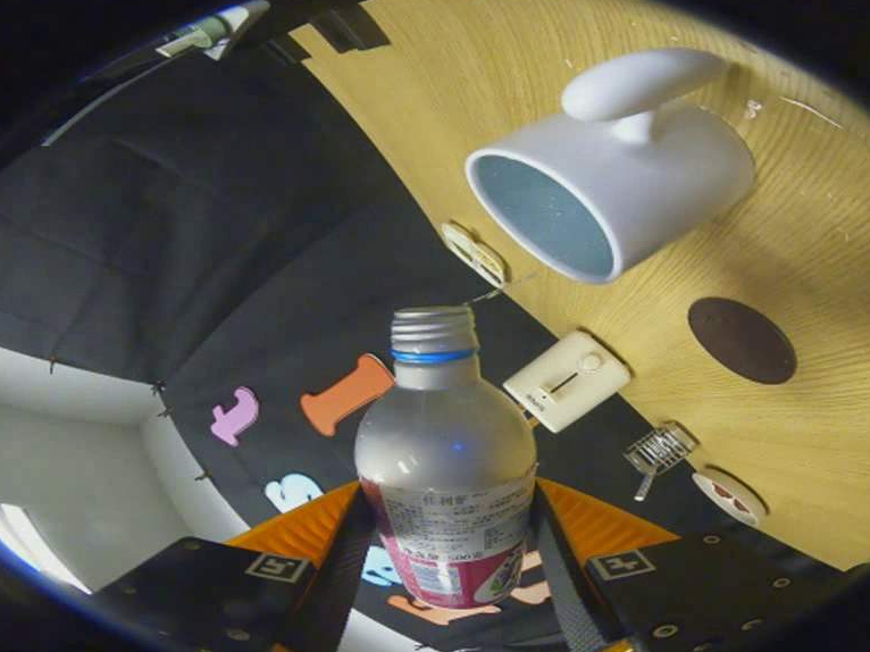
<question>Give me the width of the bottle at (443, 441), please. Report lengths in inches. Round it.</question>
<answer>2 inches</answer>
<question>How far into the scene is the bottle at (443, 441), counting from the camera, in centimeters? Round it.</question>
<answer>10 centimeters</answer>
